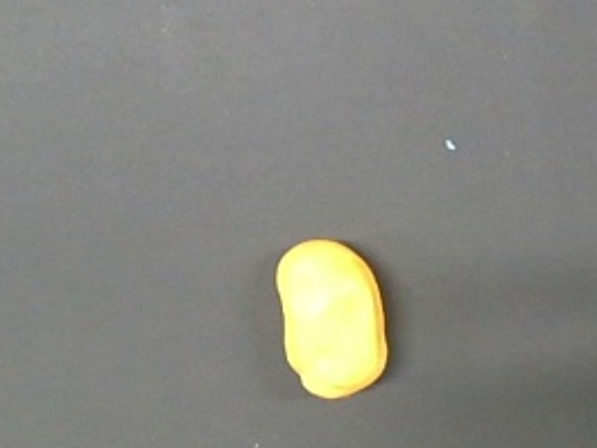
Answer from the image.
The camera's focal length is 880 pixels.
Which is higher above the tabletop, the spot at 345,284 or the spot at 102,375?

The spot at 345,284.

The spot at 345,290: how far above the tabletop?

1.5 in.

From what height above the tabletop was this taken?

20.5 in.

